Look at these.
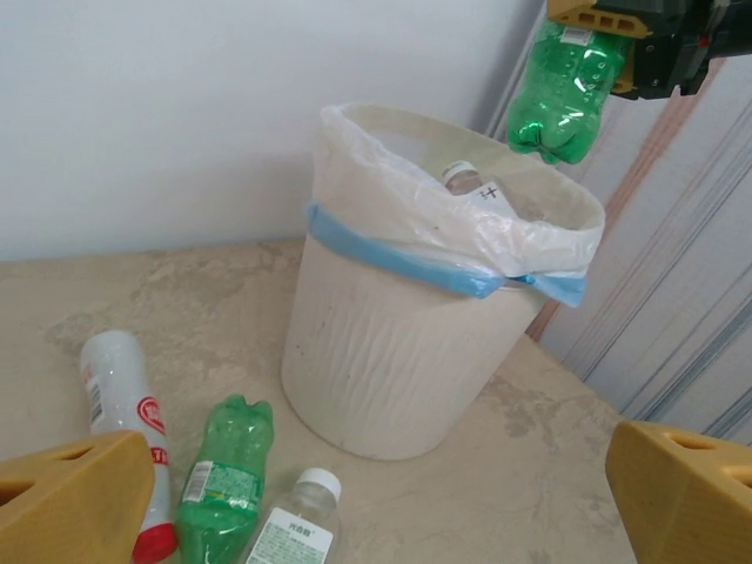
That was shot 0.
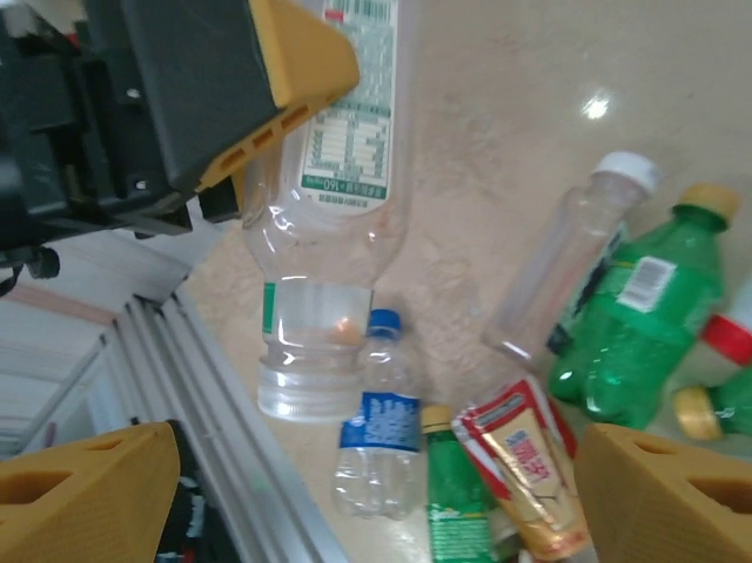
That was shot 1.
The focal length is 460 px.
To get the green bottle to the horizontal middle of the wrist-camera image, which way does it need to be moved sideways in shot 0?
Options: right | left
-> left
